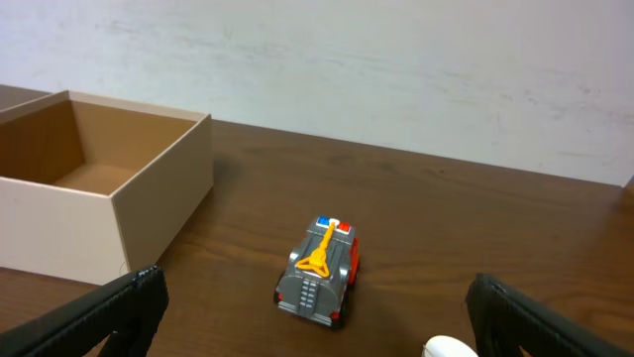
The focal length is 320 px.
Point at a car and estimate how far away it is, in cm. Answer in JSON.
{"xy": [319, 270], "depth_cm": 23.6}
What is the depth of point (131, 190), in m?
0.250
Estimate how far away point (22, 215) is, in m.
0.246
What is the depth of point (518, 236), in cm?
41.9
